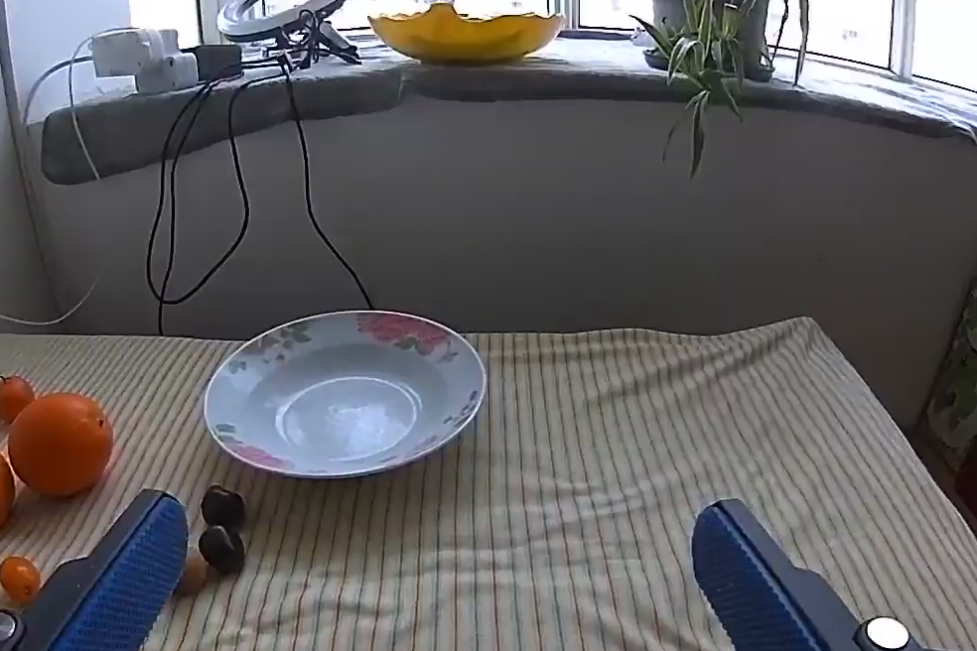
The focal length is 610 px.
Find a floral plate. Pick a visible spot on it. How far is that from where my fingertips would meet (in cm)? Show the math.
Where the fingertips would meet: at (440, 495), depth ≈ 12.9 cm
Floral plate: at (334, 395), depth ≈ 41.6 cm
Forward = object depth − fingertip depth = 41.6 − 12.9 = 28.7 cm
Right of the fingertips ≈ -7.1 cm
Down from the fingertips ≈ 1.0 cm
Straight-line distance = √(forward² + right² + down²) = √(28.7² + (-7.1)² + 1.0²) = 29.6 cm
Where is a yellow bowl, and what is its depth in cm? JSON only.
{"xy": [439, 33], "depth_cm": 50.7}
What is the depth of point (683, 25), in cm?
45.8
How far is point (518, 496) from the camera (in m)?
0.332
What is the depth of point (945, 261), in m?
0.566
